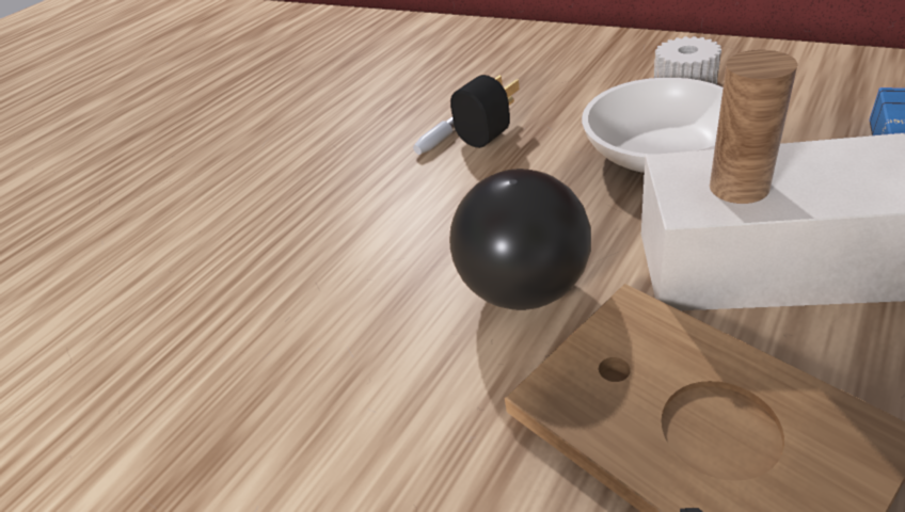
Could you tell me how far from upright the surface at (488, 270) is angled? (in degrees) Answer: 14 degrees
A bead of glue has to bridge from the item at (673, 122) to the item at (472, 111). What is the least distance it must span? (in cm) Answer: 4.4cm
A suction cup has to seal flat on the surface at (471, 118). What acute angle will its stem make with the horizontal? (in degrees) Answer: 0 degrees
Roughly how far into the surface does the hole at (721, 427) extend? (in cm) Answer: 0.3cm
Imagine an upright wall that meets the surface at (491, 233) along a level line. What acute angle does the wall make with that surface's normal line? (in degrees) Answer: 48 degrees
